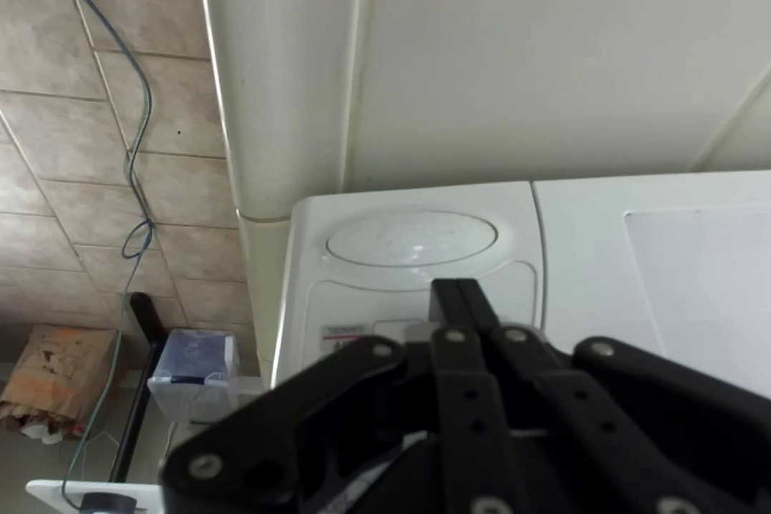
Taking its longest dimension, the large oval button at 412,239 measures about 0.065 m.
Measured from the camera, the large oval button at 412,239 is 0.197 m away.
